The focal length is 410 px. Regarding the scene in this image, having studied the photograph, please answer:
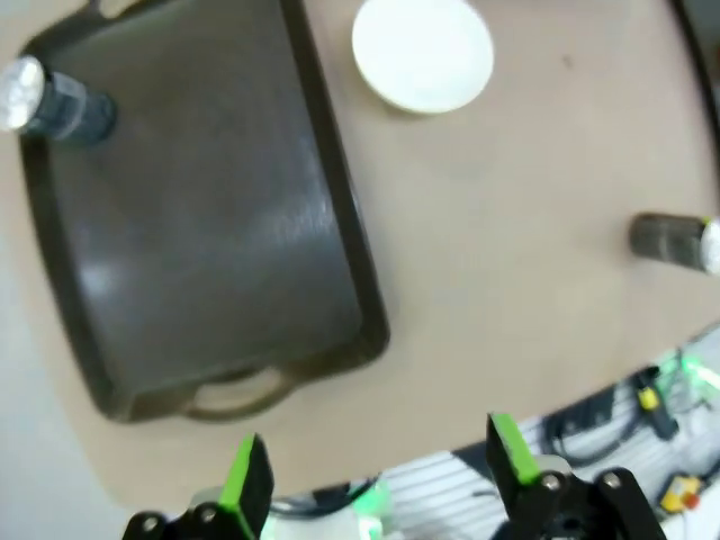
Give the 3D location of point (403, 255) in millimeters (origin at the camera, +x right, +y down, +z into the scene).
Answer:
(37, -17, 349)

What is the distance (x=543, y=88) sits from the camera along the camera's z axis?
0.340m

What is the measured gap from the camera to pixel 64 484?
0.347m

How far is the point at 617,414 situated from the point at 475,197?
0.515m

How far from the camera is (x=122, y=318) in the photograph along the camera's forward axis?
0.326 m

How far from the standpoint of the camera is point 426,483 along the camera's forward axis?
1.798ft

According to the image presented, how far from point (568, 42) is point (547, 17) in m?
0.034

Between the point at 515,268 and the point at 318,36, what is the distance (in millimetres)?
275

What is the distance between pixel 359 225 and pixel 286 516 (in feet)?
1.366

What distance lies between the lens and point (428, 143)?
33.7 centimetres

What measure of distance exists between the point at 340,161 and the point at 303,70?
0.089m

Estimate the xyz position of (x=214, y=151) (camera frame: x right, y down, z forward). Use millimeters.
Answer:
(-121, -104, 314)

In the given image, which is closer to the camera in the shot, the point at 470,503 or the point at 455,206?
the point at 455,206

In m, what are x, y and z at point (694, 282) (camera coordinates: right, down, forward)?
(0.432, 0.009, 0.400)

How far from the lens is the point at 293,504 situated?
1.598 ft

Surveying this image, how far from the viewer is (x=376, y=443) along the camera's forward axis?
0.374m

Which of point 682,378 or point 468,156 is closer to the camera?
point 468,156

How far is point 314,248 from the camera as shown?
33.8 cm

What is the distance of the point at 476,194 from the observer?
34.9cm

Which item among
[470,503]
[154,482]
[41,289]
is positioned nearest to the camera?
[41,289]

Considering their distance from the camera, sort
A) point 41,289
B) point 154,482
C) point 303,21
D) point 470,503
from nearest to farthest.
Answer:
point 303,21, point 41,289, point 154,482, point 470,503

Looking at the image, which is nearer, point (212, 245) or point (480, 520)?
point (212, 245)

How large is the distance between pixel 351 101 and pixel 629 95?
0.313 m
